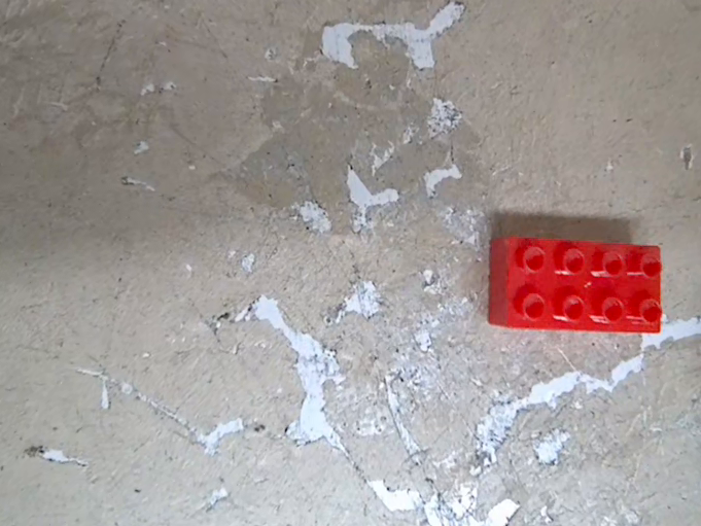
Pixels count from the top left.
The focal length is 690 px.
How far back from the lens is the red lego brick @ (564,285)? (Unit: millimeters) It's roughly 259 millimeters from the lens.
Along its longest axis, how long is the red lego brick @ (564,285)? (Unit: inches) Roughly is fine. Estimated 3 inches.
